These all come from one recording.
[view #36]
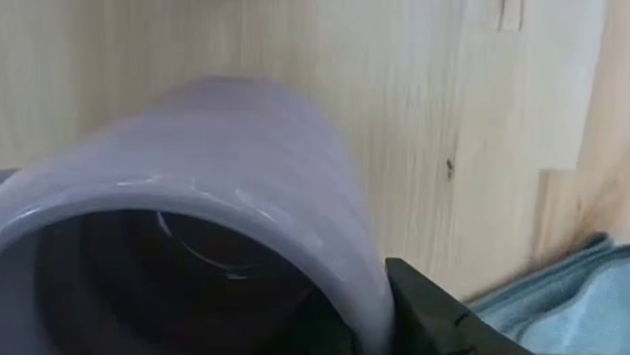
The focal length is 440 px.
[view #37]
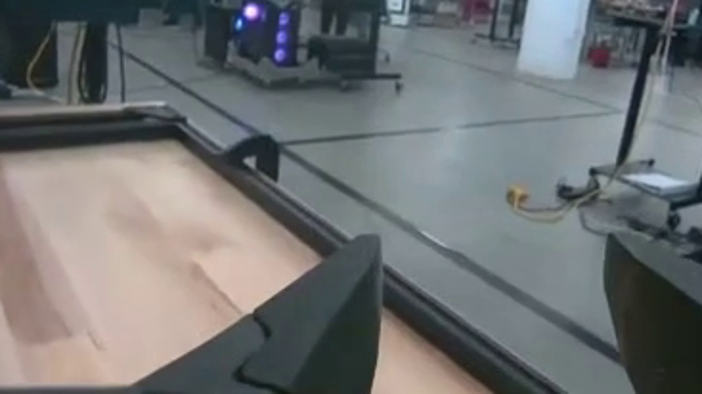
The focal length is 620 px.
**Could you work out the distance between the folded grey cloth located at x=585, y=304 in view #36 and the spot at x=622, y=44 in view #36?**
14.1 cm

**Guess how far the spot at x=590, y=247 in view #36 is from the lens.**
Roughly 25.2 cm from the viewpoint.

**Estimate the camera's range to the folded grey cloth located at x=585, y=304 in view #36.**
Depth: 24.1 cm.

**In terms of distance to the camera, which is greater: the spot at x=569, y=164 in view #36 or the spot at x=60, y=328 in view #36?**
Looks like the spot at x=569, y=164 in view #36.

